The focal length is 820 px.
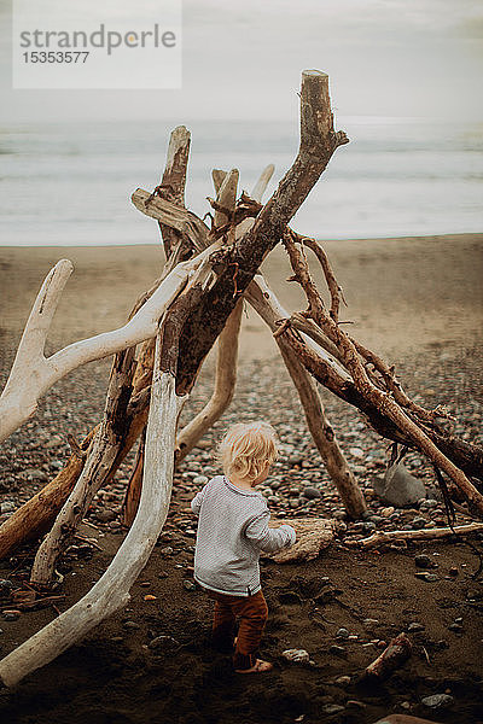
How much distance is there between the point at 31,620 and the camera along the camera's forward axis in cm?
318

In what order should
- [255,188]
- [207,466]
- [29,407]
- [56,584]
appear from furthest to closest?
[207,466] → [255,188] → [56,584] → [29,407]

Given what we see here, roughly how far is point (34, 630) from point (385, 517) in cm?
196

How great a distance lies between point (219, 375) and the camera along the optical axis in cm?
441

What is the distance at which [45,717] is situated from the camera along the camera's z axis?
98.0 inches

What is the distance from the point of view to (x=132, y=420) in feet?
11.6

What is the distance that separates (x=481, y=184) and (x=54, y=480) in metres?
13.4

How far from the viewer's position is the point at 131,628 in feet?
10.3

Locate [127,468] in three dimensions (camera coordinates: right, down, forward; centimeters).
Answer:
(-73, 68, 528)

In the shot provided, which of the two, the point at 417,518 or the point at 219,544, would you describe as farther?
the point at 417,518

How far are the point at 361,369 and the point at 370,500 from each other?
1.50m

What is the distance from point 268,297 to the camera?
3.68 metres

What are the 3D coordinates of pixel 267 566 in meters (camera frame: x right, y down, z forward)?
(0.12, 0.92, 3.71)

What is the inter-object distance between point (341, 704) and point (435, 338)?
718cm

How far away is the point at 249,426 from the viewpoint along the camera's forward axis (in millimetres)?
2822

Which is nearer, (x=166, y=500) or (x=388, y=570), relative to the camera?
(x=166, y=500)

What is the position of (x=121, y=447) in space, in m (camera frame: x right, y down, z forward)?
(-0.52, 0.37, 3.55)

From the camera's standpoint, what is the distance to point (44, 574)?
11.2 feet

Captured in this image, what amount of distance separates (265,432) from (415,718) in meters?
0.99

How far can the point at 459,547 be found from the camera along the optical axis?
13.0 feet

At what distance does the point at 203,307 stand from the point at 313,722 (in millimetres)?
1661

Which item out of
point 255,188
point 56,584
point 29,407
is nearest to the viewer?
point 29,407
